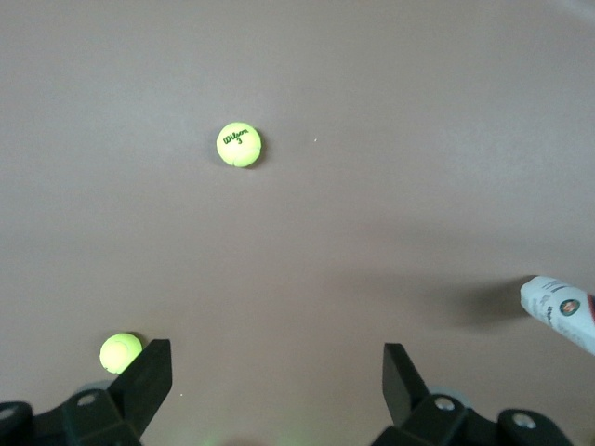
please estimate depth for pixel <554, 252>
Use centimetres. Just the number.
62.1
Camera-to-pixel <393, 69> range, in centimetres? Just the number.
58.1
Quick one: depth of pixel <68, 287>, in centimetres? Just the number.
64.9
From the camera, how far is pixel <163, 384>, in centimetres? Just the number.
14.8
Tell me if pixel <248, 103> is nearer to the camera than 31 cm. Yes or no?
No
